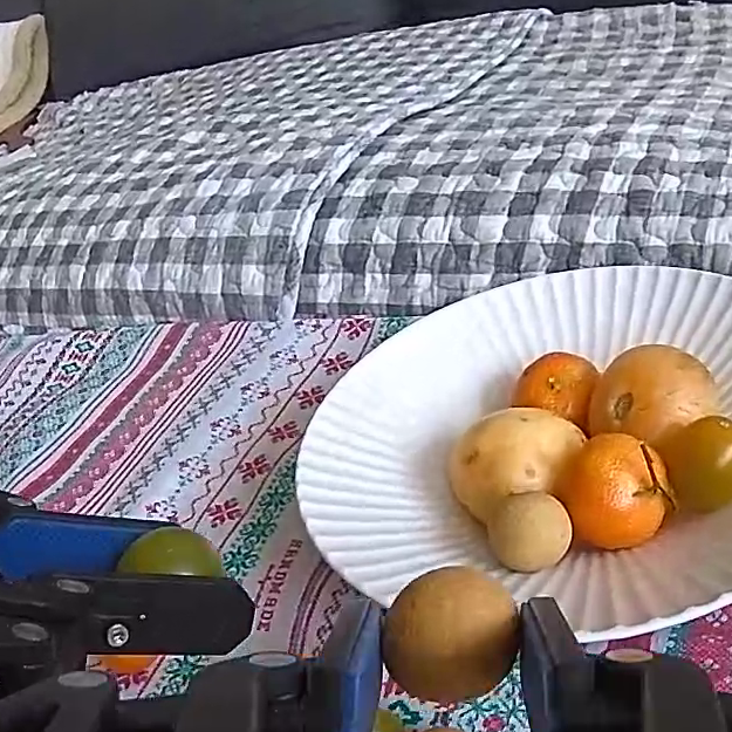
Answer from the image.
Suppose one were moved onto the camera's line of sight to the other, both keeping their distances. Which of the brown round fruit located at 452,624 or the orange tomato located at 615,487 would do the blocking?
the brown round fruit
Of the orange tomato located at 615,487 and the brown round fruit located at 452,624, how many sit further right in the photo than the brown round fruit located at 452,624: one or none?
one
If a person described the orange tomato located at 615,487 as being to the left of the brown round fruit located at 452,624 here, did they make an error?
yes
